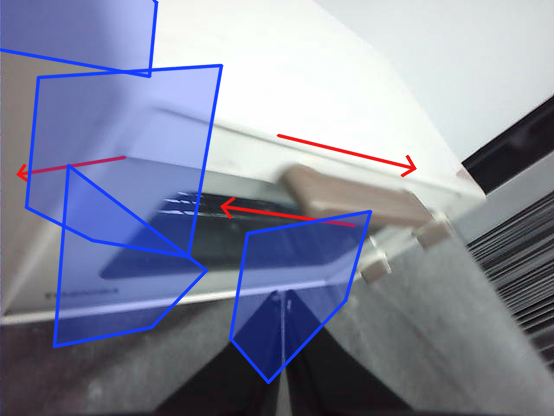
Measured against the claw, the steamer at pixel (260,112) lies left.
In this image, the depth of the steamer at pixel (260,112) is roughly 156mm.
